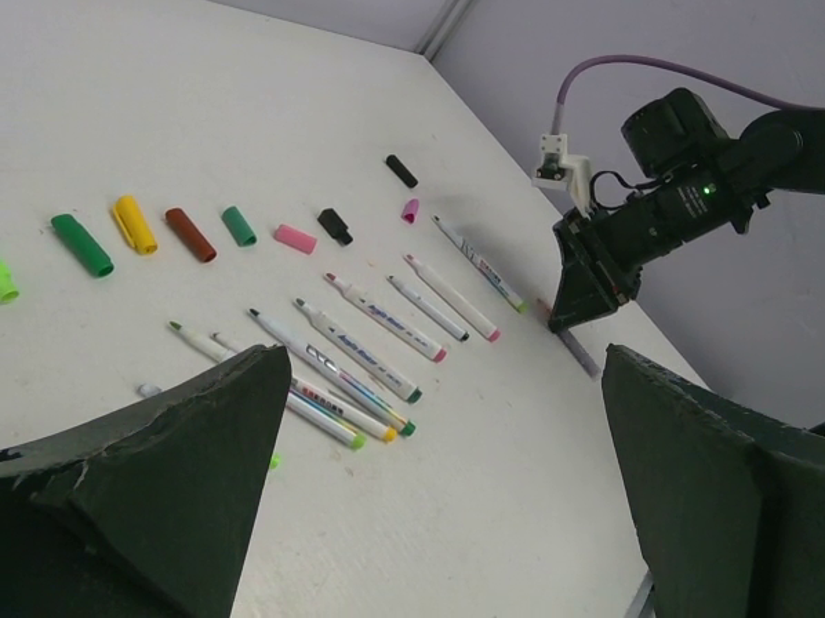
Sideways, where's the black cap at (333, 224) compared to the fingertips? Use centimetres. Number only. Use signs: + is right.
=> -9.4
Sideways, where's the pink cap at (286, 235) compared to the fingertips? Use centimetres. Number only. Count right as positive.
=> -12.2
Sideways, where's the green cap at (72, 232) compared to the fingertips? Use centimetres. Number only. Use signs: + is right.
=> -21.5
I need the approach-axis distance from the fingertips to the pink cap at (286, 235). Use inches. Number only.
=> 8.5
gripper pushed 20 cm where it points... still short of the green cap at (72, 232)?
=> no
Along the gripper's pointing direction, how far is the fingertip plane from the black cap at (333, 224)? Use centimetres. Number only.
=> 25.0
